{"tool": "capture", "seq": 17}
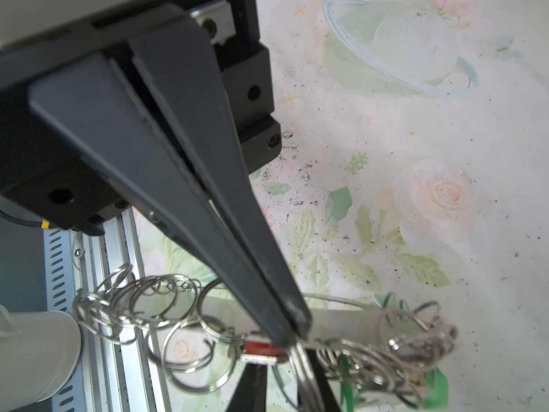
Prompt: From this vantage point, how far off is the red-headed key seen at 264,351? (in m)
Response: 0.078 m

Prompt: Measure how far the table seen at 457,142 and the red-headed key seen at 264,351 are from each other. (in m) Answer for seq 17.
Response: 0.344 m

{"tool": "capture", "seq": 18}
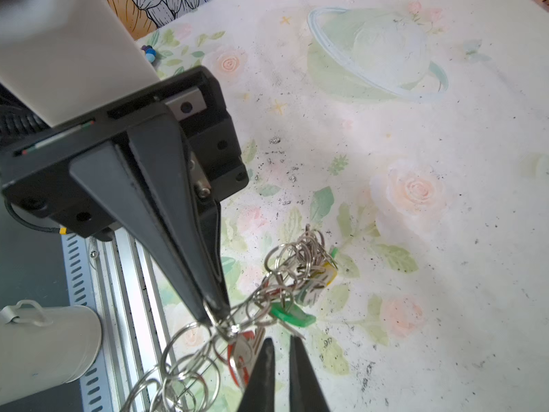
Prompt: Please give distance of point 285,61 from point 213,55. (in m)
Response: 0.145 m

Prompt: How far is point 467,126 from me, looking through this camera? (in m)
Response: 0.323 m

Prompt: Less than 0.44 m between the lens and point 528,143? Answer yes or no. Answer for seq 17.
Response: yes

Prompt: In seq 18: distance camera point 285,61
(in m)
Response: 0.422 m

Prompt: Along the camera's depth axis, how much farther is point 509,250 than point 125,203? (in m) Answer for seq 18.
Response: 0.171 m

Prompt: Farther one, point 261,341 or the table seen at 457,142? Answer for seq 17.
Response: the table seen at 457,142

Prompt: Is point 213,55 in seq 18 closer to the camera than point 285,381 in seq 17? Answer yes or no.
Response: no

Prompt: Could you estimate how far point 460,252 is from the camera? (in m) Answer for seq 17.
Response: 0.248 m

